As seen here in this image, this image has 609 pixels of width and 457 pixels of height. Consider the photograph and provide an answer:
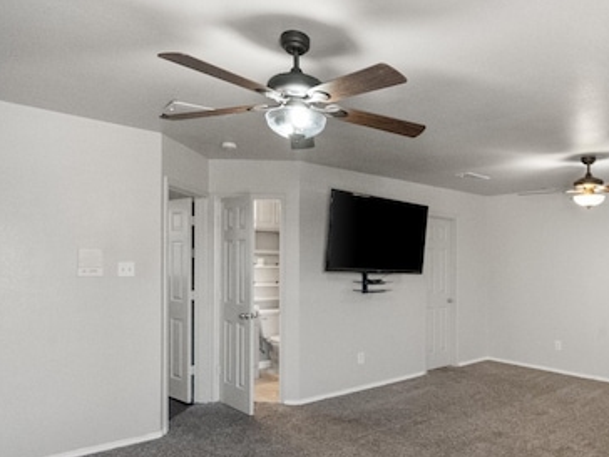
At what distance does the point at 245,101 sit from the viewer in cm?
321

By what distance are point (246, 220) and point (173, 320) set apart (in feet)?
4.54

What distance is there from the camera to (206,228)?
5.09 m

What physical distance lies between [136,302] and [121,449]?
3.62ft

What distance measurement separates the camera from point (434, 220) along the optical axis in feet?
20.5

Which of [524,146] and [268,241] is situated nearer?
[524,146]

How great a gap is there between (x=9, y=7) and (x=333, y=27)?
4.27ft

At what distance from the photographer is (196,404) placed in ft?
16.3

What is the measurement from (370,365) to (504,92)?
351 centimetres

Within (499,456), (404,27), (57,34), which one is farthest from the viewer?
(499,456)

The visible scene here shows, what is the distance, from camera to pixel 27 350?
11.8 feet

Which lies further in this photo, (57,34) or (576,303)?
(576,303)

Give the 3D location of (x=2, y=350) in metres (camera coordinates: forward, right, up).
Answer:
(3.53, -1.93, -0.82)

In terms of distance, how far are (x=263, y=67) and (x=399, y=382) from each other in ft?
13.3

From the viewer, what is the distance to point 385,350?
546 centimetres

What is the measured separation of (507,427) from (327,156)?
9.67 ft

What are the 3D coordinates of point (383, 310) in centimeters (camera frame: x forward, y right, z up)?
(548, 94, -96)

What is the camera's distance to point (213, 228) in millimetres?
5069

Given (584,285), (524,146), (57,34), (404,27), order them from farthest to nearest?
(584,285), (524,146), (57,34), (404,27)

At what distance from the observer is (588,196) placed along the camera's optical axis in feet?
13.6

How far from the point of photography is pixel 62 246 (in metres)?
3.78

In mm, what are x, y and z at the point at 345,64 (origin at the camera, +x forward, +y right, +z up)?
(2545, 229, 824)

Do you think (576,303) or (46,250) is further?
(576,303)
